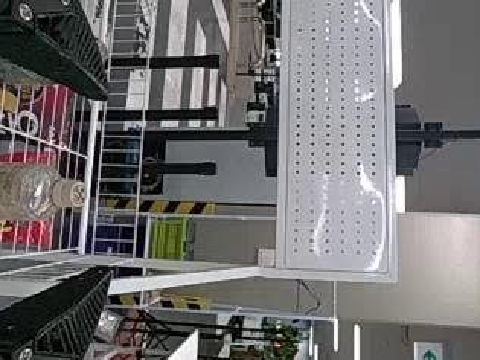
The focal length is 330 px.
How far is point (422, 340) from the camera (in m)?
2.733
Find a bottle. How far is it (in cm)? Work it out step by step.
Pixel: (17, 191)
Edges: (25, 163), (25, 218)
Size in pixels = 218 - 163 = 55 px
Real size ~ 5.8 cm
Distance from the camera = focal length * real size / size in pixels = 330 * 5.8 / 55 = 34.8 cm
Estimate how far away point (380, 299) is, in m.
2.037
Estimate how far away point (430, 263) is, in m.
2.025
